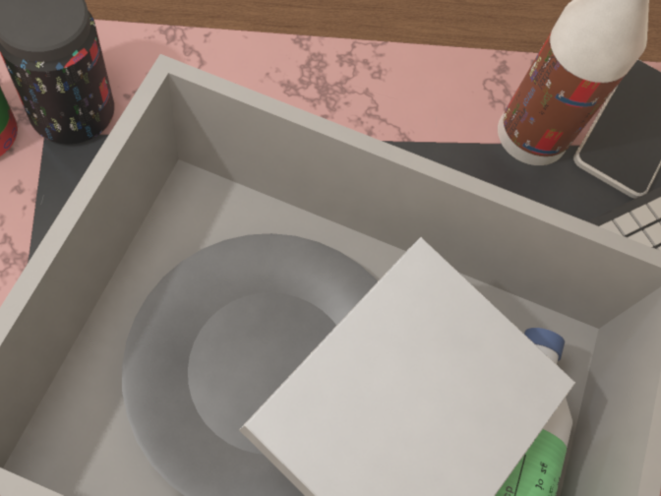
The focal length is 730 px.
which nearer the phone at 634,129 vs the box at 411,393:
the box
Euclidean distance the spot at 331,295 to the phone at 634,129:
33.6 centimeters
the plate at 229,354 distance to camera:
54.9 centimeters
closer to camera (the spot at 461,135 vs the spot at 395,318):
the spot at 395,318
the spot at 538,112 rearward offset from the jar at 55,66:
8.6 centimeters
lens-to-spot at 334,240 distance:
60.4 centimeters
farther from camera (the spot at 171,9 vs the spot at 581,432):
the spot at 171,9
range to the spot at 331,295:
57.4 centimeters
